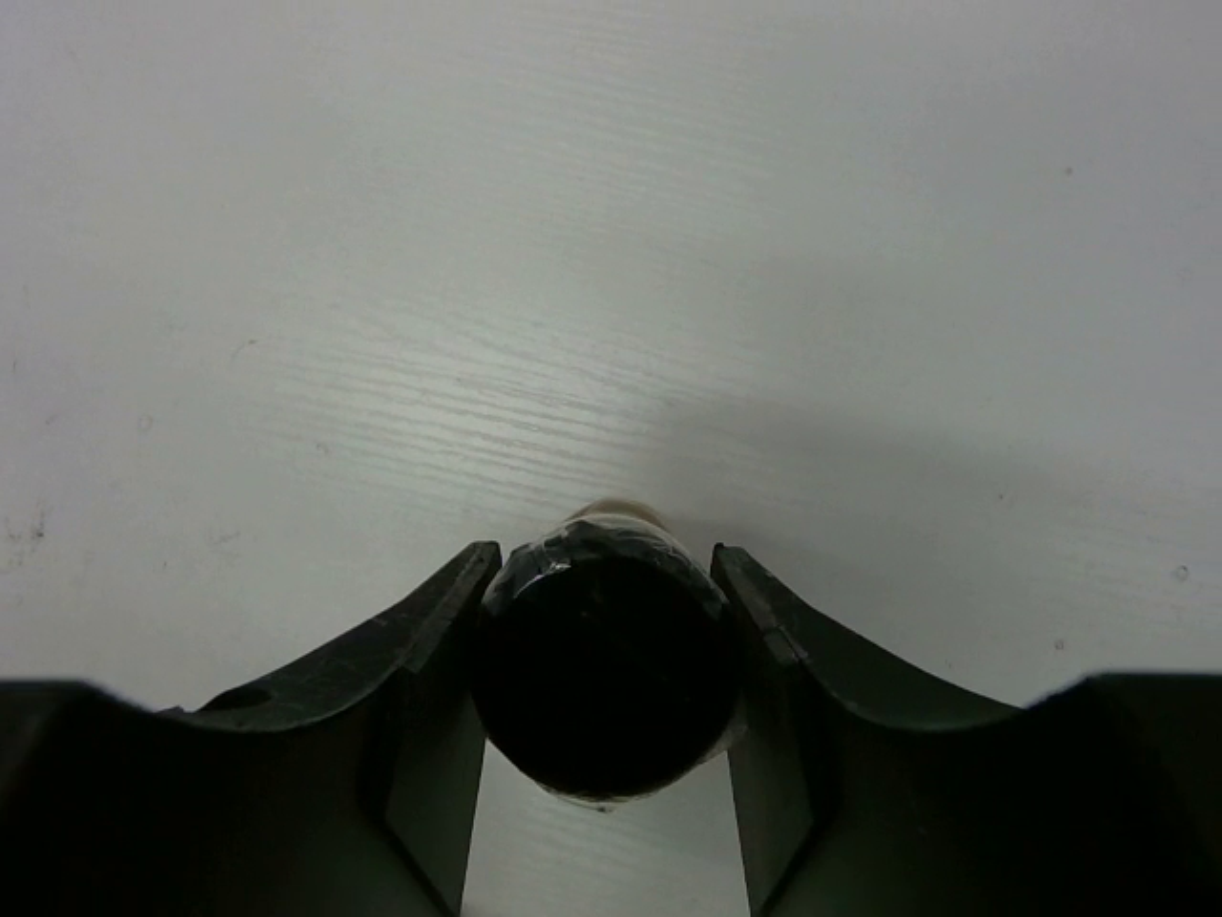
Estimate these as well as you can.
> What's the distance to the glossy round black cap at (606, 673) from the camera position, in cm? Leave out the unit.
11.0
> will need to grip the glossy round black cap at (606, 673), how wide is it
(Unit: cm) Leave out the unit.
4.0
